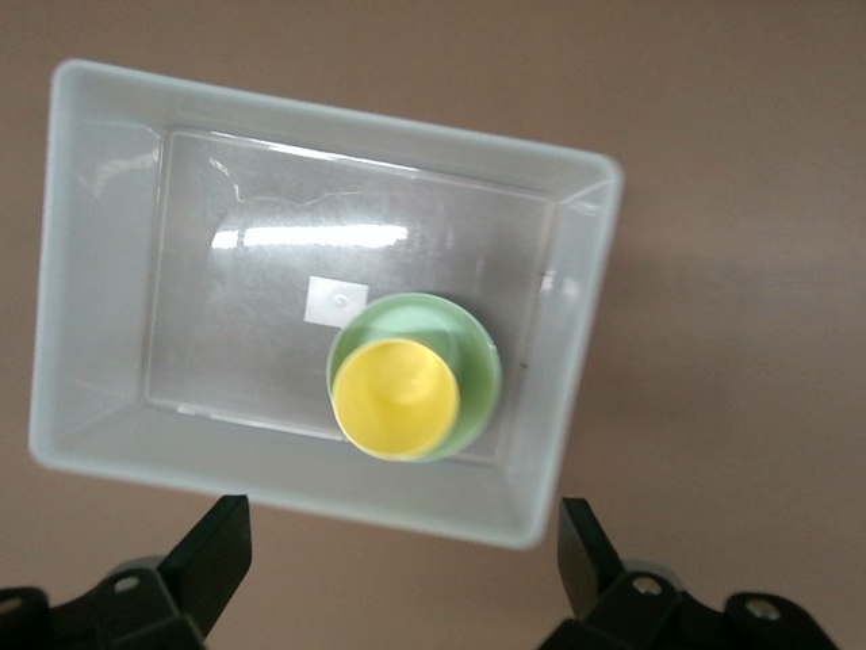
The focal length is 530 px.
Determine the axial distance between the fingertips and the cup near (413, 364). Approx. 16.4 cm.
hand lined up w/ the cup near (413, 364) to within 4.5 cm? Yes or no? Yes.
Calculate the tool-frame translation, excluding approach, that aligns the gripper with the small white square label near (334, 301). Left: 6.9 cm / up: 6.4 cm.
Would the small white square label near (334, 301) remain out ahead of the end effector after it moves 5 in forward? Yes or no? Yes.
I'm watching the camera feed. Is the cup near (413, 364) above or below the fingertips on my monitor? Above.
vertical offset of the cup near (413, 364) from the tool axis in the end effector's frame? Up: 2.7 cm.
